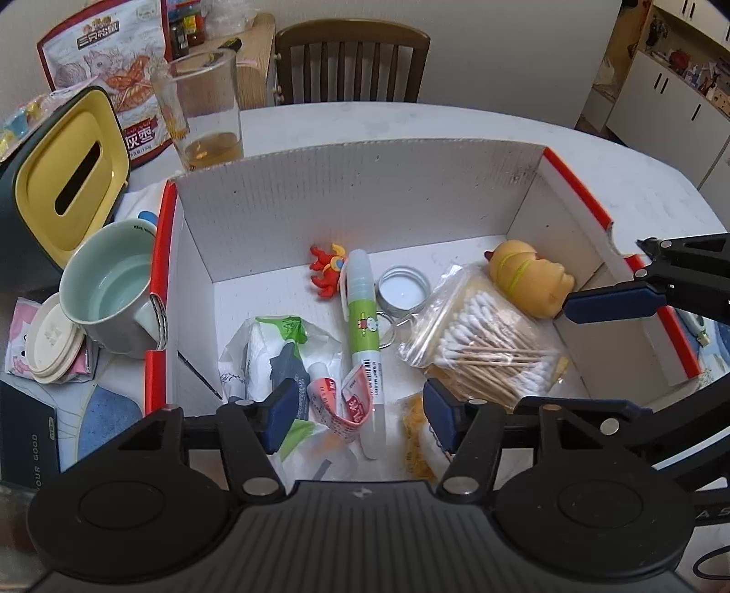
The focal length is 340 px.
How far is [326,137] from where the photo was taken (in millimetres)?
384

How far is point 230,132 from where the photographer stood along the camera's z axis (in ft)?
0.849

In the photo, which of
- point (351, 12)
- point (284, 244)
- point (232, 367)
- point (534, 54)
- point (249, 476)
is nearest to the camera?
point (249, 476)

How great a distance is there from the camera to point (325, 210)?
23.4 cm

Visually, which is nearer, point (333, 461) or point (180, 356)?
point (180, 356)

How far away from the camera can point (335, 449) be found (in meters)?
0.176

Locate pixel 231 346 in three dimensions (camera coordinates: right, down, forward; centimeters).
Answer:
(-9.1, 3.0, 22.7)

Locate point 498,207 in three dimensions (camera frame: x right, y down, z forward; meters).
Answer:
(0.121, -0.084, 0.276)

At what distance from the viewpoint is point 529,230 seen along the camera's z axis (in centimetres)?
27.4

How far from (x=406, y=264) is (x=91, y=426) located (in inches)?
11.43

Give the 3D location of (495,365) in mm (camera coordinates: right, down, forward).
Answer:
(80, 37, 190)

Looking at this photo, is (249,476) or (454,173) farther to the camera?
(454,173)

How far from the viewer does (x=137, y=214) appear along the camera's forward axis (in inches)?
11.78

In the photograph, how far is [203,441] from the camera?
8.1 centimetres

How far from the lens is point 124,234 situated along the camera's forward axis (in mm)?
203

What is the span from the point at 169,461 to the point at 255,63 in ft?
2.090

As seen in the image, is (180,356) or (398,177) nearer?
(180,356)

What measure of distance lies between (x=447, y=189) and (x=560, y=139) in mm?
393

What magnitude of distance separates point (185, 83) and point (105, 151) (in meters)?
0.155

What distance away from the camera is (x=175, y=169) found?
34.4cm

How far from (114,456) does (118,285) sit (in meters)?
0.216

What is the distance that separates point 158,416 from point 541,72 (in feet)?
4.851

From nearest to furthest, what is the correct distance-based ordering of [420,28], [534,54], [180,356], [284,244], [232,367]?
[180,356] < [232,367] < [284,244] < [420,28] < [534,54]
